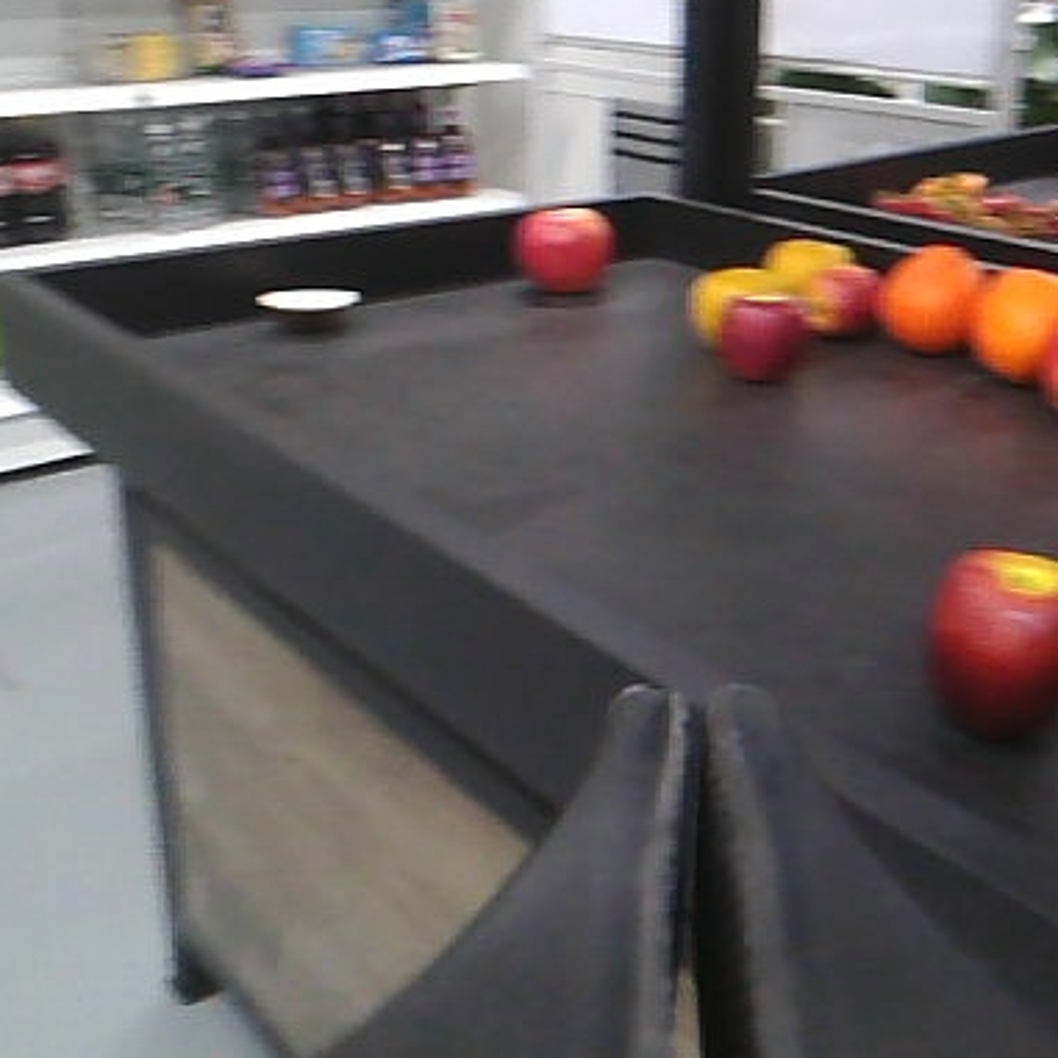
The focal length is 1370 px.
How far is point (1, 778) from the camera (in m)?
1.771
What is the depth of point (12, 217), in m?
2.741
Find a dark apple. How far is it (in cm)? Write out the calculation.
Pixel: (562, 248)
Opposite edges: (515, 251), (612, 251)
Apparent size = 612 − 515 = 97 px
Real size ≈ 9.9 cm
Distance = focal length × real size / apparent size = 1370 × 9.9 / 97 = 139.8 cm
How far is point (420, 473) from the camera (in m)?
0.944
